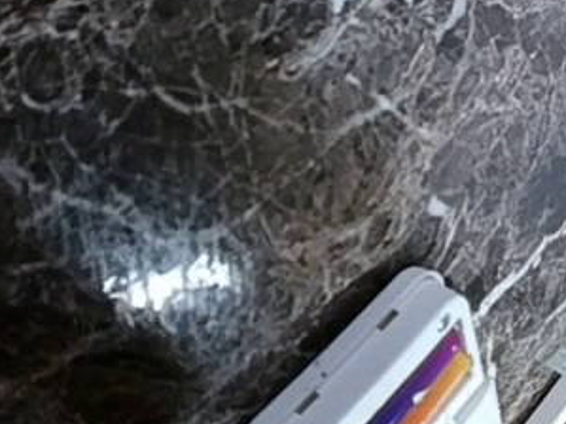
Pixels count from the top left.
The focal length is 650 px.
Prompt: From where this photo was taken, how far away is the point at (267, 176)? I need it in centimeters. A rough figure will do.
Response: It's about 10 cm away.

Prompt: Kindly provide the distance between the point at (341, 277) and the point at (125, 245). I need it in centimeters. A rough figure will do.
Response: It's about 5 cm.

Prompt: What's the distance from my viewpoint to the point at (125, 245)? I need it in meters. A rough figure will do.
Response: The point at (125, 245) sits about 0.09 m away.

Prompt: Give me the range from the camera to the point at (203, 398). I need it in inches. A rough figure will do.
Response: Maybe 4 in.

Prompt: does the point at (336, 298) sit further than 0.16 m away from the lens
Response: nope

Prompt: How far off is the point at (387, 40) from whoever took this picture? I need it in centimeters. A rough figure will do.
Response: The camera is 11 cm from the point at (387, 40).

